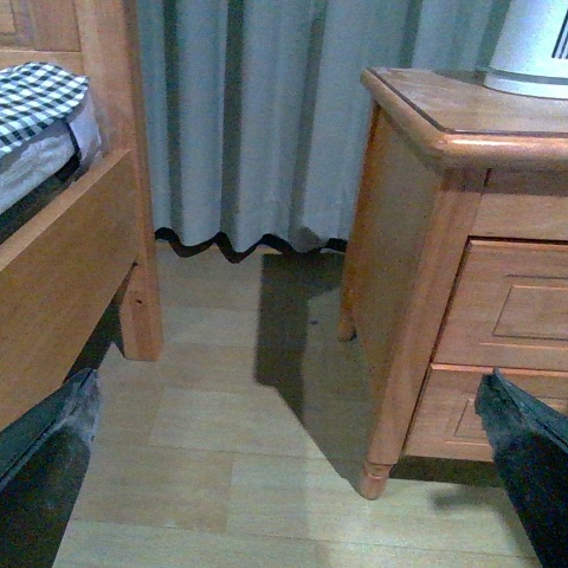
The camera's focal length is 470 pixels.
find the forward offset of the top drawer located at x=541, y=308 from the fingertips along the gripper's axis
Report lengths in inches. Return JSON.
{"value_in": 11.6}

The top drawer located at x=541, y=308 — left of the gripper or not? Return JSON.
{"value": false}

